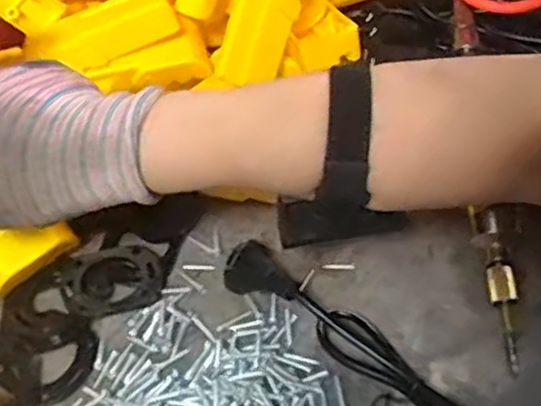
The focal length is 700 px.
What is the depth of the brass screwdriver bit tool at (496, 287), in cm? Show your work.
Edge pixels: (476, 207), (517, 372)
Physical size across the line of sight: about 10.5 cm
Size in the image = sqrt((517 - 476)^2 + (372 - 207)^2) = 170 px
Distance from the camera = focal length * physical size / size in the image = 700 * 10.5 / 170 = 43.2 cm
